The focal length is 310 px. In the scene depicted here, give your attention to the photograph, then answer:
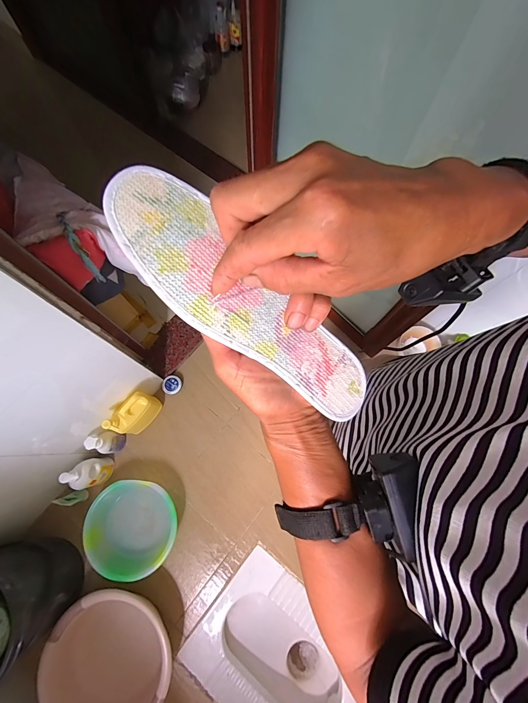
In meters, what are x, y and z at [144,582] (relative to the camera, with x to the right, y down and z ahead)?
(-0.397, 0.765, 1.015)

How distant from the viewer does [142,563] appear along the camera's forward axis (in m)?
1.006

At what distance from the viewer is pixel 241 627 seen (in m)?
1.069

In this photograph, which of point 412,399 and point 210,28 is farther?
point 210,28

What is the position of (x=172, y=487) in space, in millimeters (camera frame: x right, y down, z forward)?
(-337, 501, 1133)

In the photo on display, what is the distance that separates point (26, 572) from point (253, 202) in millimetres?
1159

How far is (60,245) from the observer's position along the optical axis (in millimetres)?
678

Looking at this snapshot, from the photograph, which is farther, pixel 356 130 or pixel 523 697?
pixel 356 130

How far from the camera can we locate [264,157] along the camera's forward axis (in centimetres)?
91.8

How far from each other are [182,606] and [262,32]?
5.293 feet

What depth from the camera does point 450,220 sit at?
0.470 ft

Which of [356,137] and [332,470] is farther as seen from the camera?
[356,137]

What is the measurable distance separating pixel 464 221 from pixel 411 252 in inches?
1.18

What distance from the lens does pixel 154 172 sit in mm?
183

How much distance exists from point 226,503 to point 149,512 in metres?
0.267

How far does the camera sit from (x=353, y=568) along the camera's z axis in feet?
0.717

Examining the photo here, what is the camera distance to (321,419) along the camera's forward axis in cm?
23.9

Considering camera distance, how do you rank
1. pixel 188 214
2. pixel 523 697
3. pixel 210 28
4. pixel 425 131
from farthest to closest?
pixel 210 28 → pixel 425 131 → pixel 188 214 → pixel 523 697

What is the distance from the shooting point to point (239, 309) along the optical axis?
7.96 inches

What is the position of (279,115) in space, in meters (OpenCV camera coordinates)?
(0.038, -0.575, 0.747)

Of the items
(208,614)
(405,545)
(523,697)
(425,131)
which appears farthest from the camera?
(208,614)

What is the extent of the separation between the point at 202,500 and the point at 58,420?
1.833 feet

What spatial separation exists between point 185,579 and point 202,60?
2.621 metres
